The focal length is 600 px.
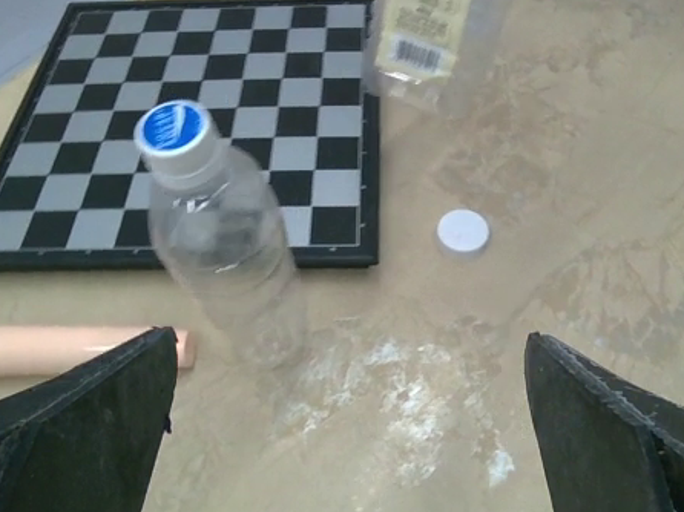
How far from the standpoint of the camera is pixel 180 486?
1.214 ft

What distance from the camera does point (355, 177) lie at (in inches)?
18.29

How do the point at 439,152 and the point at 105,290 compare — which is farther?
the point at 439,152

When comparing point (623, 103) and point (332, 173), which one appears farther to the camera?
point (623, 103)

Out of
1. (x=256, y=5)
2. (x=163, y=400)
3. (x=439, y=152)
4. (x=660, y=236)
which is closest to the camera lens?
(x=163, y=400)

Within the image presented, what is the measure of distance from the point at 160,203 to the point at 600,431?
21.5 centimetres

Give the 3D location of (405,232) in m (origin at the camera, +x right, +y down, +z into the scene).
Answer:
(0.049, -0.018, 0.458)

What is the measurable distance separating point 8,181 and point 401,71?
0.328m

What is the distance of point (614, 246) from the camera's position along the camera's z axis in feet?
1.431

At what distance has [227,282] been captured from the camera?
0.295 m

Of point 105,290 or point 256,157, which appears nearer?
point 105,290

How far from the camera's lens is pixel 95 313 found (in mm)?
438

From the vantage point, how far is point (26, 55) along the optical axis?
621mm

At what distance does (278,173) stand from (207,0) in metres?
0.246

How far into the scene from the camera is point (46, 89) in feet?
1.792

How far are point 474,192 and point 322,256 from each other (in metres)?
0.138

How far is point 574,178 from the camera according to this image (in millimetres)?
473

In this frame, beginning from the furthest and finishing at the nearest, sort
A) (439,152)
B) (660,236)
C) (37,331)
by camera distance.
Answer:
(439,152) > (660,236) > (37,331)

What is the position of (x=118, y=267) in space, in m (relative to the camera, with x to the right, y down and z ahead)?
(-0.162, 0.008, 0.446)

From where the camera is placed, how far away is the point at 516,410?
0.377m

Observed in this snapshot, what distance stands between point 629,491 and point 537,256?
36.7 cm

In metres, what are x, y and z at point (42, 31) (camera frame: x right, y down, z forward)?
(-0.308, -0.232, 0.629)

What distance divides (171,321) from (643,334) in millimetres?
329
